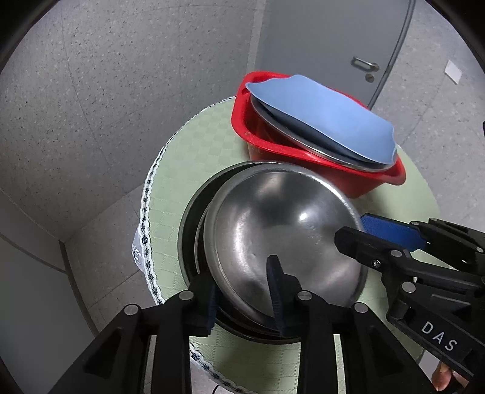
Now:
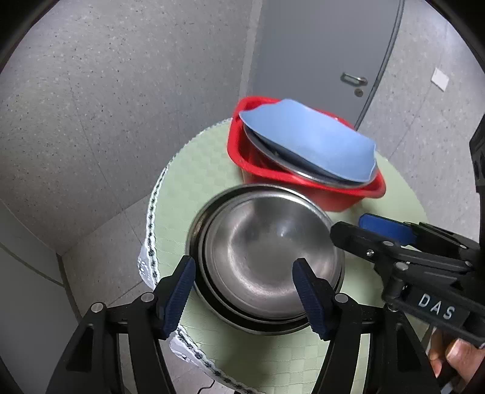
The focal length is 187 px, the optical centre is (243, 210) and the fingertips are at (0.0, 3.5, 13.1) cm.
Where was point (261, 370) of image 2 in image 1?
[264, 372]
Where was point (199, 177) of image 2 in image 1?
[200, 155]
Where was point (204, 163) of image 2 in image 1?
[207, 140]
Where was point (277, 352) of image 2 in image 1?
[282, 355]
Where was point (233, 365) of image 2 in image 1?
[232, 366]
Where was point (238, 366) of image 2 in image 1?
[239, 368]
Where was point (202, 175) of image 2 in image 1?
[204, 153]
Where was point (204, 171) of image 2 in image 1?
[206, 149]
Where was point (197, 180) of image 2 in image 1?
[199, 158]
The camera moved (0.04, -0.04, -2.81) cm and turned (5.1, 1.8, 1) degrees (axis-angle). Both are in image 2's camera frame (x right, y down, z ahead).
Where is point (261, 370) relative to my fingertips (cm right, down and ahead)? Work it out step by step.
Same point in image 1: (264, 372)
Lens distortion: too large to triangulate
Depth by eye ≈ 14.4 cm
Right of the camera ≈ 1.9 cm
Down from the camera ≈ 17.1 cm
From the fingertips = (right, down, depth) - fingertips = (1.9, 17.1, 14.4) - (0.0, 3.5, 13.1) = (1.9, 13.6, 1.3) cm
Between the fingers? no
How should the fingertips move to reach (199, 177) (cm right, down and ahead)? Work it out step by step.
Same point in image 1: (200, 155)
Lens distortion: small
Corrected for the turn = (200, 155) rotated by (-5.1, -1.8, -1) degrees = (194, 173)
Disparity in x = 194 - 199 = -5 px, too small to triangulate
Depth by eye ≈ 26.9 cm
Right of the camera ≈ -6.7 cm
Down from the camera ≈ -4.9 cm
From the fingertips = (right, down, depth) - fingertips = (-6.7, -4.9, 26.9) - (0.0, 3.5, 13.1) = (-6.7, -8.4, 13.8) cm
Between the fingers? no
